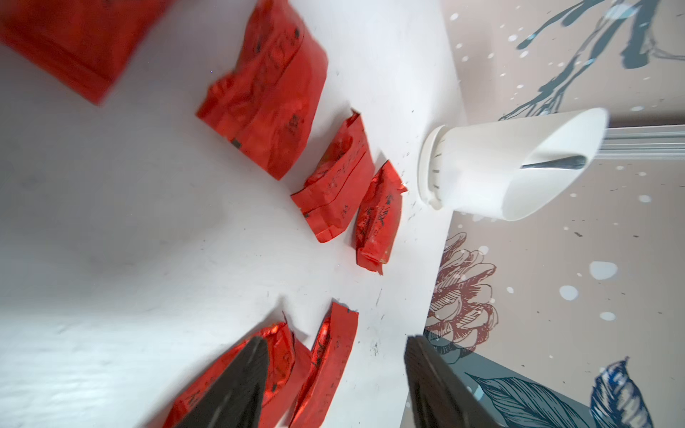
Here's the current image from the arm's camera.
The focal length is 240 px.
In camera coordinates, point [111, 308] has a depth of 4in.
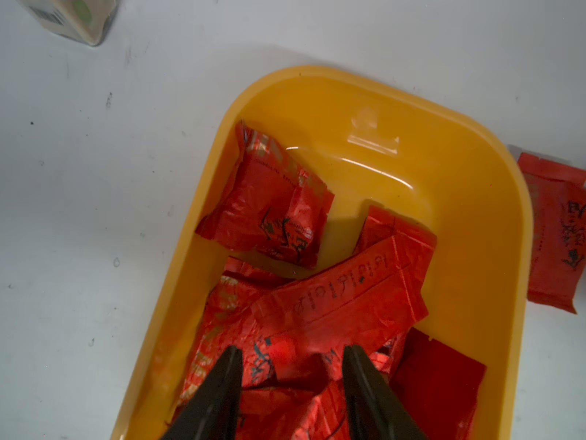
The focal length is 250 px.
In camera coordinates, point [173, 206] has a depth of 7in.
